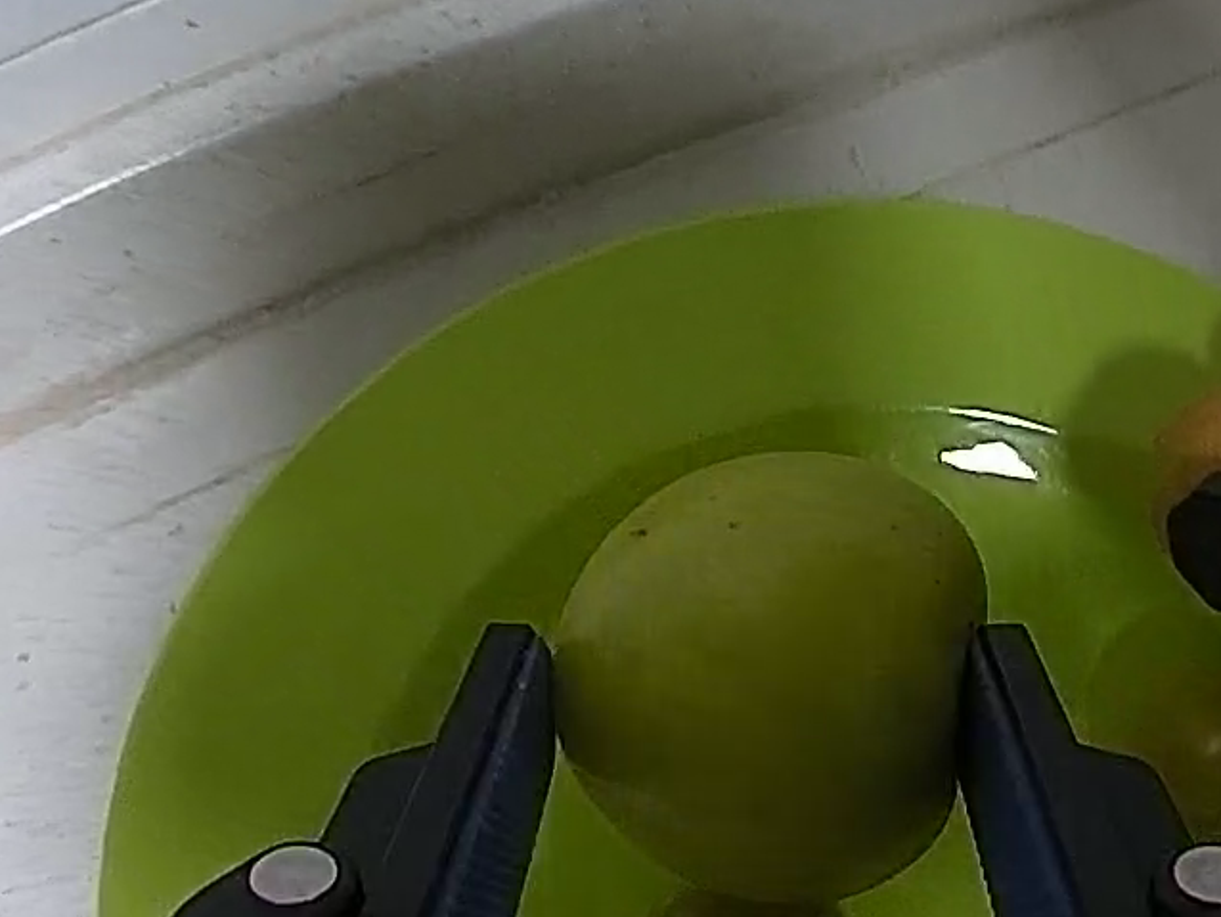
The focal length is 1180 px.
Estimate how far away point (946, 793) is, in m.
0.109
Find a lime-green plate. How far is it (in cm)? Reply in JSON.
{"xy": [1005, 355], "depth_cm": 18.4}
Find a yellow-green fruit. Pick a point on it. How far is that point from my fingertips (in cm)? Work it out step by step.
Where the fingertips would meet: pixel (747, 660), depth ≈ 13.1 cm
Yellow-green fruit: pixel (760, 648), depth ≈ 10.2 cm
Forward = object depth − fingertip depth = 10.2 − 13.1 = -2.9 cm
Right of the fingertips ≈ 0.1 cm
Down from the fingertips ≈ -0.9 cm
Total distance = √(forward² + right² + down²) = √((-2.9)² + 0.1² + (-0.9)²) = 3.0 cm
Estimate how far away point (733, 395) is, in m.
0.178
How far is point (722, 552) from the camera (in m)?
0.108
